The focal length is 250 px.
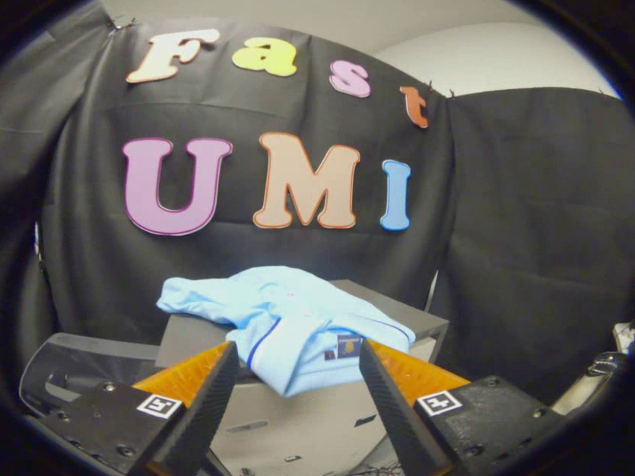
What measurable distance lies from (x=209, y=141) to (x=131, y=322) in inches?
24.76

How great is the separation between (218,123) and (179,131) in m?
0.112

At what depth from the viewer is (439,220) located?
38.37 inches

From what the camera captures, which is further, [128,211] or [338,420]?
[128,211]

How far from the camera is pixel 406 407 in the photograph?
7.0 centimetres

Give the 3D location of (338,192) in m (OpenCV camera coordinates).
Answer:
(0.065, -0.156, 0.738)

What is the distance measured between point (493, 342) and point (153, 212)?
1.419m

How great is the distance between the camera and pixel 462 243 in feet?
3.292

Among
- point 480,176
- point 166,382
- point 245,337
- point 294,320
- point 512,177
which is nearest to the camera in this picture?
point 166,382

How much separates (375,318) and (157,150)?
2.183 feet

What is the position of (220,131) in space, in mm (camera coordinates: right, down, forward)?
(-256, -331, 579)

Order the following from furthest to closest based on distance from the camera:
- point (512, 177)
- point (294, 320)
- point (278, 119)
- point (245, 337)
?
1. point (512, 177)
2. point (278, 119)
3. point (294, 320)
4. point (245, 337)

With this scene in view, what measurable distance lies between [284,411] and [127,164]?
716 mm

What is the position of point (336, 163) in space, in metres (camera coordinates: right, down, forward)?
(0.059, -0.259, 0.728)

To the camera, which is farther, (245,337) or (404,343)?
(404,343)

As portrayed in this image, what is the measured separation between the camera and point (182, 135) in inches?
21.33

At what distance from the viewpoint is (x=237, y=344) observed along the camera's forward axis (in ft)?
0.666

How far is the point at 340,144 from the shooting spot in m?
0.737

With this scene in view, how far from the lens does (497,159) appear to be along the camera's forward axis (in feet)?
2.902

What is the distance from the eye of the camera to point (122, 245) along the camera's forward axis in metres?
0.525

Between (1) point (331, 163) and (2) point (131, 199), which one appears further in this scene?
(1) point (331, 163)

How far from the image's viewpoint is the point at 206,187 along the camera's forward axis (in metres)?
0.586

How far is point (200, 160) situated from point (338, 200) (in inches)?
16.32
